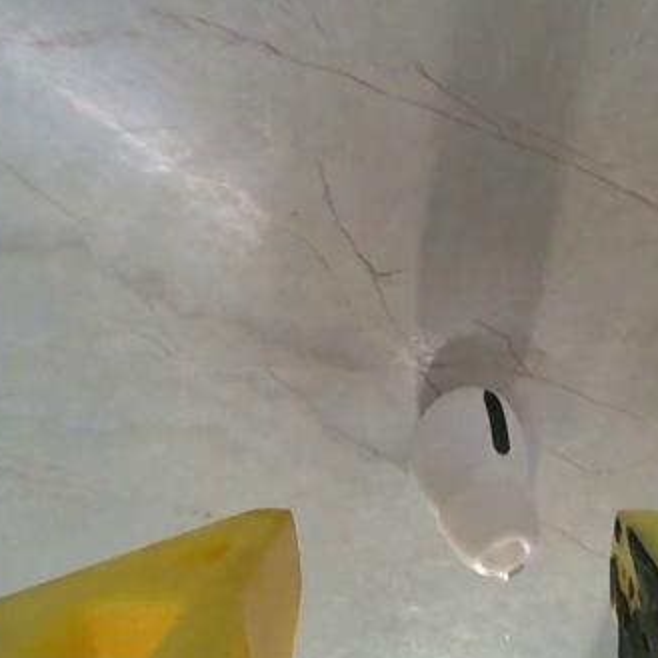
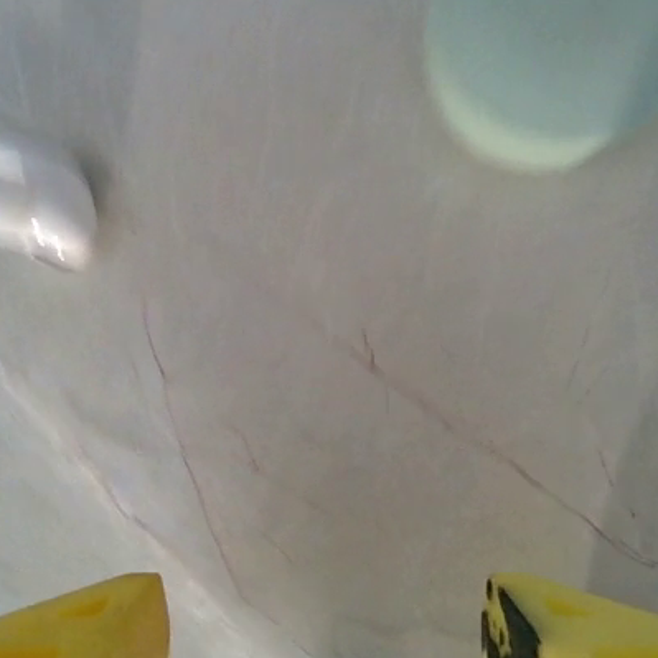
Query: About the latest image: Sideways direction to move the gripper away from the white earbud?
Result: right
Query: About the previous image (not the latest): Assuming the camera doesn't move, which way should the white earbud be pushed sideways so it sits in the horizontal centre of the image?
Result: left
